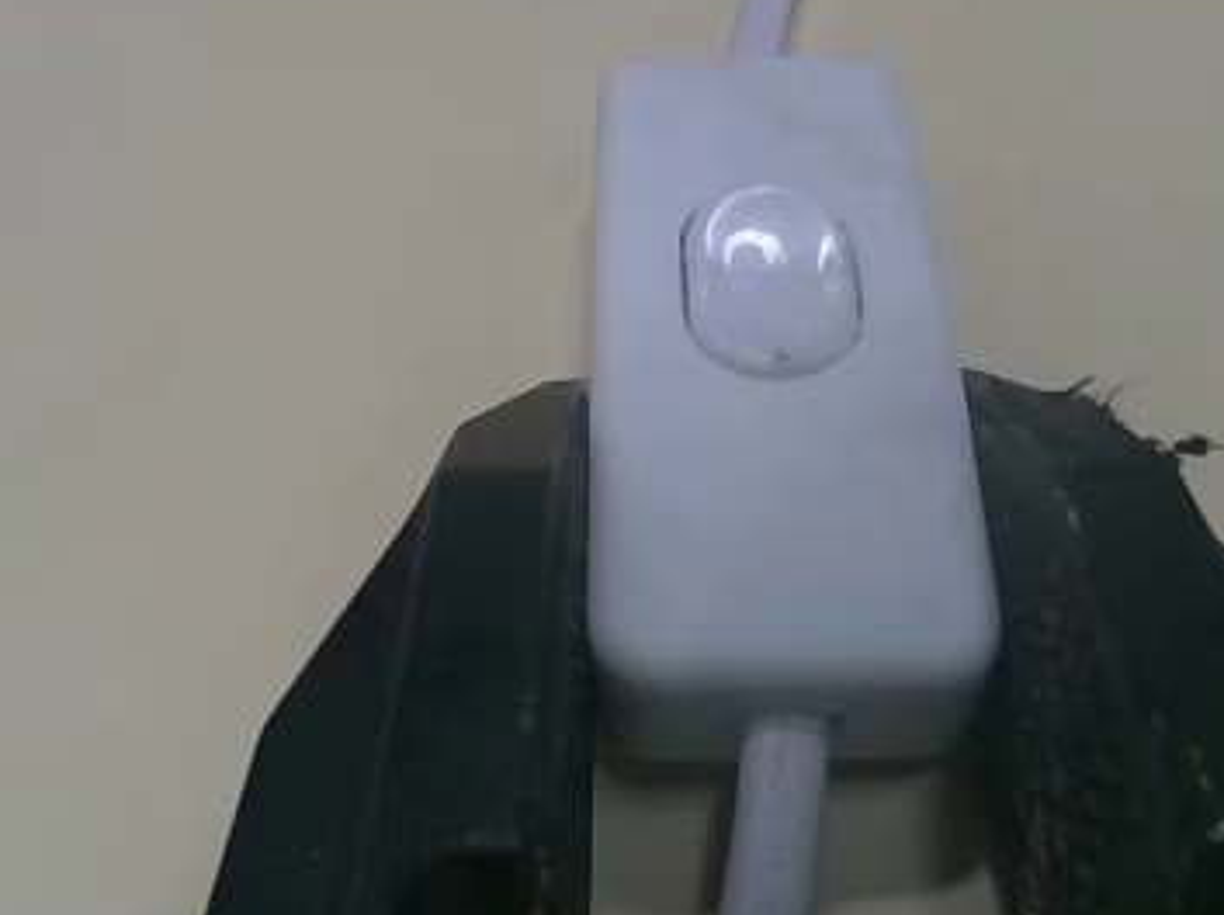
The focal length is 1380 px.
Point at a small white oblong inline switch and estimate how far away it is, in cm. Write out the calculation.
Location: (771, 272)
Opposite edges: (684, 284), (858, 284)
Size in pixels = 858 - 684 = 174 px
Actual size ~ 1.2 cm
Distance = focal length * actual size / size in pixels = 1380 * 1.2 / 174 = 9.5 cm
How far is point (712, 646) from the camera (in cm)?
7.9
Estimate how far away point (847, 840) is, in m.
0.080
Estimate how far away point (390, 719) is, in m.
0.068
